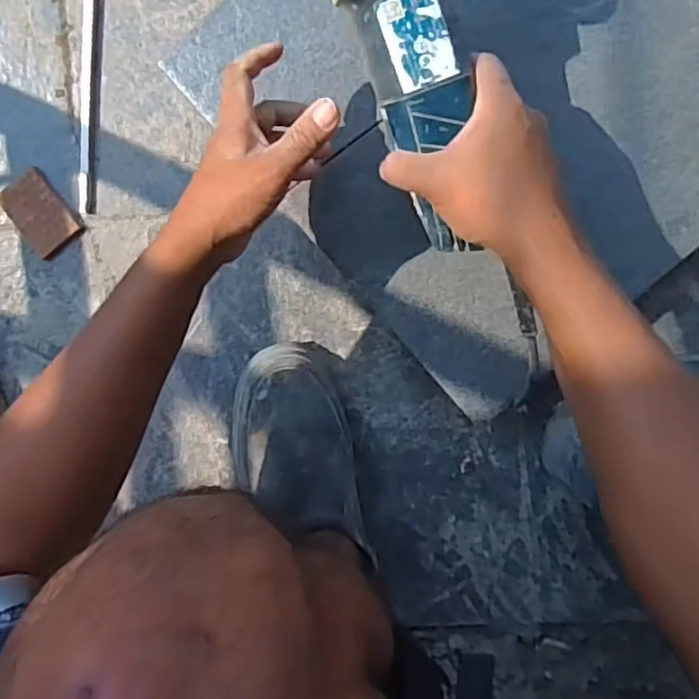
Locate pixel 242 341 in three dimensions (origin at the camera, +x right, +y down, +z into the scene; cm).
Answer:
(-10.5, -1.4, 60.8)

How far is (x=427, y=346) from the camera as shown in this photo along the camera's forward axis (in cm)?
52.4

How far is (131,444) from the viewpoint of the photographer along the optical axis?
1.296 feet

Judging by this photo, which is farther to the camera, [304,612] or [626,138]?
[626,138]

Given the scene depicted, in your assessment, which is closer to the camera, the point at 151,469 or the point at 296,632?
the point at 296,632

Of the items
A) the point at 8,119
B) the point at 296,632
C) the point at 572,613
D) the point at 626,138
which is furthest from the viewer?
the point at 572,613

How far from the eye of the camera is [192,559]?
208 millimetres

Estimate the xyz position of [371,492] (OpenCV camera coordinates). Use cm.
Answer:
(1.6, 12.3, 64.0)

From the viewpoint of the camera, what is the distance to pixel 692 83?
0.48 m

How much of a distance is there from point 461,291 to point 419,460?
0.609ft

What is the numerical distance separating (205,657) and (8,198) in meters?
0.54

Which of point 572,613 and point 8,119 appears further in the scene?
point 572,613

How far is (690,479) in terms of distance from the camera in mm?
339

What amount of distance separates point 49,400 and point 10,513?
5.8 cm

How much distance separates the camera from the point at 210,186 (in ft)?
1.18

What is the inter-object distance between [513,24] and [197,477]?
1.619ft

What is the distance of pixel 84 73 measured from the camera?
1.842 ft

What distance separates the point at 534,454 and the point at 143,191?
0.44m

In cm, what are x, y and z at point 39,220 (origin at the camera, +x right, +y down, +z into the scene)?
(-30.5, -12.8, 58.2)

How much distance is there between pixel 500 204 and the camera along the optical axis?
35.1 cm

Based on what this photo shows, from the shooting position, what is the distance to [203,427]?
63.1 cm

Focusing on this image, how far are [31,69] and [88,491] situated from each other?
1.428 feet

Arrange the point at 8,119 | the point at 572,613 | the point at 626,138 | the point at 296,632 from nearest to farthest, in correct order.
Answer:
the point at 296,632, the point at 626,138, the point at 8,119, the point at 572,613
